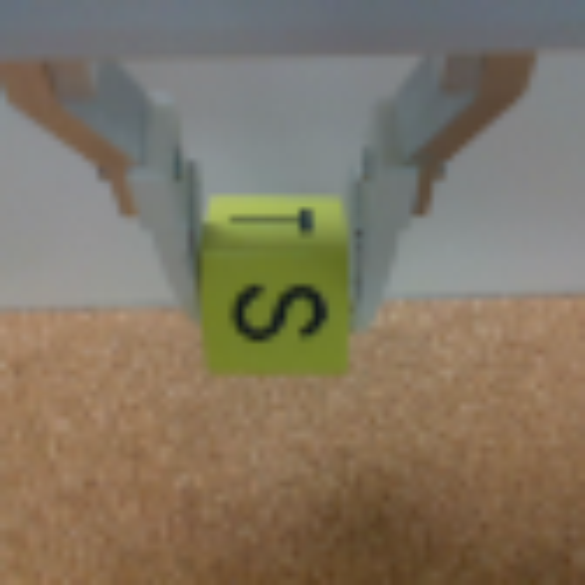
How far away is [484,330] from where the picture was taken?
0.367 meters

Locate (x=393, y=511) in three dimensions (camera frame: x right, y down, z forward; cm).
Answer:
(3.8, 8.8, 29.4)

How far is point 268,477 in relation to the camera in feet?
1.003

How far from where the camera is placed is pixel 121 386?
34.1 cm

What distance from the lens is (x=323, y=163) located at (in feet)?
1.071

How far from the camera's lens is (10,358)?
1.161 ft

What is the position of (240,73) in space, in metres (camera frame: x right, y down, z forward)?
(-0.024, -0.089, 0.297)

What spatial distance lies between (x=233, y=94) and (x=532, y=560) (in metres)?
0.218

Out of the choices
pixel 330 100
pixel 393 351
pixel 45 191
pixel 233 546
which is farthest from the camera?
pixel 393 351

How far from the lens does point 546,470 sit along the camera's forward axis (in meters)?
0.308

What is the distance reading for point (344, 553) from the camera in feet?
0.921

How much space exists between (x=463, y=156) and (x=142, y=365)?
0.582 ft

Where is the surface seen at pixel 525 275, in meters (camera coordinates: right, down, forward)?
(0.116, -0.009, 0.376)

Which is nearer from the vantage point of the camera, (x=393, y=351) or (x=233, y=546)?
(x=233, y=546)

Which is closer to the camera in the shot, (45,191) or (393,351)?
(45,191)

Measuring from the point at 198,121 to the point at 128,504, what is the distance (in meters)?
0.161

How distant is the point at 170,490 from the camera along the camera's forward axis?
11.85 inches

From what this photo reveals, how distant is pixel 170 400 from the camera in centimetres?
33.5

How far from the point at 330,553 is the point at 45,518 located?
11.3cm

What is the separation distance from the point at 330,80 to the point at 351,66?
0.40 inches

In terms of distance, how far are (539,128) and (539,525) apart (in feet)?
0.543

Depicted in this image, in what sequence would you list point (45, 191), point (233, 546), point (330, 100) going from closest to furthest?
point (233, 546) < point (330, 100) < point (45, 191)
